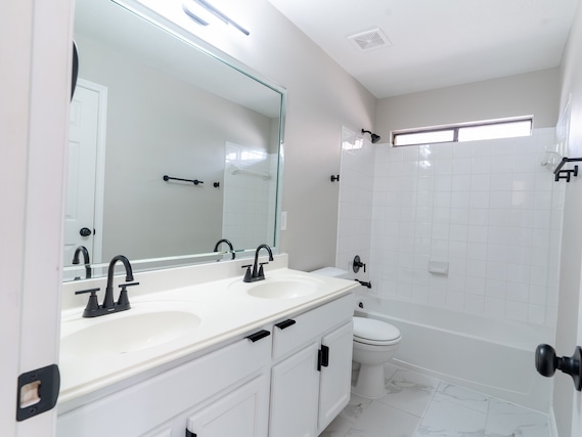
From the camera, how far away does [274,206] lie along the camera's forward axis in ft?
6.57

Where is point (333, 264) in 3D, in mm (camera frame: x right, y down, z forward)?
(366, 391, 2570)

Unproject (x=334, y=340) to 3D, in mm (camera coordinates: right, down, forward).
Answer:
(228, 630, 1564)

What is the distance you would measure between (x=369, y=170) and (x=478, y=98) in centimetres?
113

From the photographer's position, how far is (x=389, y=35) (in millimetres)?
2097

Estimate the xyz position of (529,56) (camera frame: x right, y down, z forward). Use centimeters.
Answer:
(182, -123, 228)

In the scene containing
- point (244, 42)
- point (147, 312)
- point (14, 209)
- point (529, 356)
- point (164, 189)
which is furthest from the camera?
point (529, 356)

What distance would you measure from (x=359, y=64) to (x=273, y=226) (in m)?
1.61

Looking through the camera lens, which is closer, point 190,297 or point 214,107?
point 190,297

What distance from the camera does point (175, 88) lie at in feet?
4.81

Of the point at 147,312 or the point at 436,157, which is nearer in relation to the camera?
the point at 147,312

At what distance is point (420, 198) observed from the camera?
2.99m

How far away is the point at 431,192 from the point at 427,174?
188 mm

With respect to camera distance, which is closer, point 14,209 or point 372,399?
point 14,209

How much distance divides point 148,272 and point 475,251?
2.68m

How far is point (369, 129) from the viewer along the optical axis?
312 centimetres

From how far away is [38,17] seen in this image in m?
0.38

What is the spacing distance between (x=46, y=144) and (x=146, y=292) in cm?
102

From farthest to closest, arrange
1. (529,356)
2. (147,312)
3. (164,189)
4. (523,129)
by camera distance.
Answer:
1. (523,129)
2. (529,356)
3. (164,189)
4. (147,312)

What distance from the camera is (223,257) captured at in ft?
5.63

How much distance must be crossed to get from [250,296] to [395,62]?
88.0 inches

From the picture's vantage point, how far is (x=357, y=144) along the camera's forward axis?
9.46 ft

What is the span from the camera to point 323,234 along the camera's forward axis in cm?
244
